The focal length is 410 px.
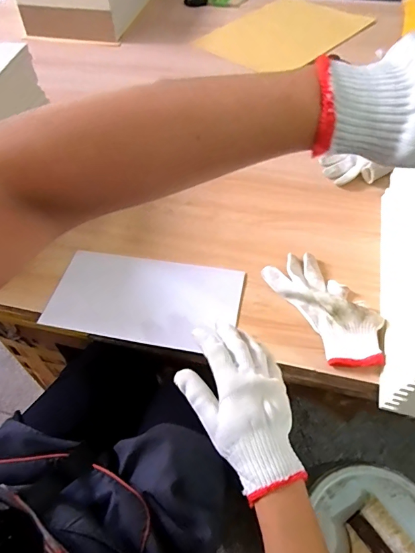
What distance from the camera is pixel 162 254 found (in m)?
0.626

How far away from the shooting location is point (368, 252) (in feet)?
2.012

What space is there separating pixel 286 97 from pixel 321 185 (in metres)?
0.490

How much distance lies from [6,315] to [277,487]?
43.5 centimetres

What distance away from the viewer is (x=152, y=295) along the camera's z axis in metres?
0.559

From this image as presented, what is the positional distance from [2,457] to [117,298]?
0.825ft

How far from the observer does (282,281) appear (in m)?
0.567

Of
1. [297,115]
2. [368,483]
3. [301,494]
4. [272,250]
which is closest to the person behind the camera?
[297,115]

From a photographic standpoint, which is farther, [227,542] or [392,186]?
[227,542]

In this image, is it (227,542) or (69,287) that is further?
(227,542)

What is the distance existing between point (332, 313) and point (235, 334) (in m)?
0.145

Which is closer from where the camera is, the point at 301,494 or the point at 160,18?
the point at 301,494

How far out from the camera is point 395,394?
43.3 cm

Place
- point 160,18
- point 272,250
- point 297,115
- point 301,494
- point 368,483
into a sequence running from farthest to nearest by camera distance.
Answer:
point 160,18
point 368,483
point 272,250
point 301,494
point 297,115

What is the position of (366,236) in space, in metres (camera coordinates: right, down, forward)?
(0.249, -0.063, 0.635)

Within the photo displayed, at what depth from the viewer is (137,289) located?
0.567 m

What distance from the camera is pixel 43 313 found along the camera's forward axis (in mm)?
553

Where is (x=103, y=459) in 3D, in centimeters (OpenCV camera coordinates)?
(-14.1, 24.7, 54.8)

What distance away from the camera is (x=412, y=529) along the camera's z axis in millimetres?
684

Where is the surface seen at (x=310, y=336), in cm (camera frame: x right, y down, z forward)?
(13.5, 7.8, 53.1)

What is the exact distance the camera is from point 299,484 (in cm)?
36.2

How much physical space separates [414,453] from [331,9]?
1.316 m

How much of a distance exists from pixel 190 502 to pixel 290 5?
1.300 meters
